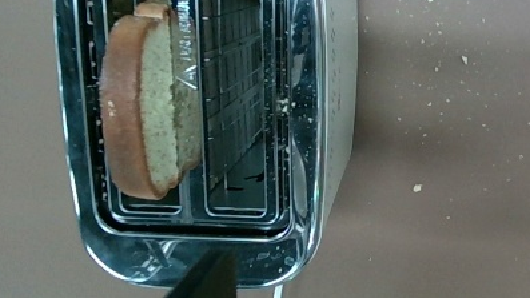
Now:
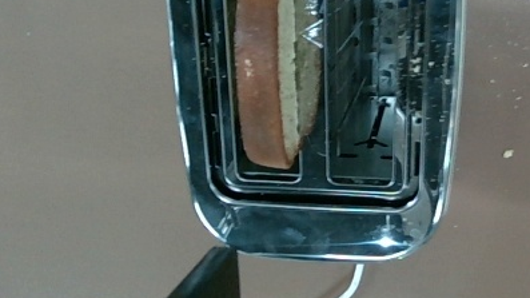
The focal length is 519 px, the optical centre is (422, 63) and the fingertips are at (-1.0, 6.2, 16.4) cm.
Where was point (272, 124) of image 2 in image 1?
[135, 159]
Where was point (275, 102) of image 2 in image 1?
[138, 138]
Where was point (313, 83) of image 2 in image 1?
[191, 122]
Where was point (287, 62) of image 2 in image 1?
[159, 102]
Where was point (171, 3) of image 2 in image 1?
[59, 50]
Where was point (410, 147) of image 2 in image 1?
[281, 180]
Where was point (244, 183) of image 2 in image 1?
[129, 215]
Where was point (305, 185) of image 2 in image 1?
[185, 216]
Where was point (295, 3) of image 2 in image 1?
[172, 50]
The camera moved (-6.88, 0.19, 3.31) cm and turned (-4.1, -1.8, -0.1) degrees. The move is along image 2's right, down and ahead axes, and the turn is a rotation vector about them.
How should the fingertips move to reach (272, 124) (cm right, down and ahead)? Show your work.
Same point in image 1: (135, 159)
Lens distortion: small
With the camera's turn undone = (135, 159) rotated by (4.1, 1.8, 0.1) degrees = (159, 119)
Shift in x = 159 − 272 = -113 px
Pixels from centre = 159 − 422 = -263 px
Depth = (focal length × move right − pixels from centre × move ahead) / shift = (519 × (-6.88) − (-263) × 3.31) / (-113) = (-3570.72 − (-870.53)) / (-113) = -2700.19 / (-113) = 23.9 cm
Right of the camera = (x − centre x) × depth / focal length = (272 − 422) × 23.9 / 519 = -6.9 cm
Down from the camera = (y − centre y) × depth / focal length = (124 − 63) × 23.9 / 519 = 2.8 cm
From the fingertips = (right, down, depth) − fingertips = (-6.9, 2.8, 23.9) − (-1.0, 6.2, 16.4) = (-5.9, -3.4, 7.5) cm
Between the fingers? no
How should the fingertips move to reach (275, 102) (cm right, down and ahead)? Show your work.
Same point in image 1: (138, 138)
Lens distortion: small
With the camera's turn undone = (138, 138) rotated by (4.1, 1.8, 0.1) degrees = (161, 99)
Shift in x = 161 − 275 = -114 px
Pixels from centre = 161 − 422 = -261 px
Depth = (focal length × move right − pixels from centre × move ahead) / shift = (519 × (-6.88) − (-261) × 3.31) / (-114) = (-3570.72 − (-863.91)) / (-114) = -2706.81 / (-114) = 23.7 cm
Right of the camera = (x − centre x) × depth / focal length = (275 − 422) × 23.7 / 519 = -6.7 cm
Down from the camera = (y − centre y) × depth / focal length = (102 − 63) × 23.7 / 519 = 1.8 cm
From the fingertips = (right, down, depth) − fingertips = (-6.7, 1.8, 23.7) − (-1.0, 6.2, 16.4) = (-5.7, -4.4, 7.3) cm
Between the fingers? no
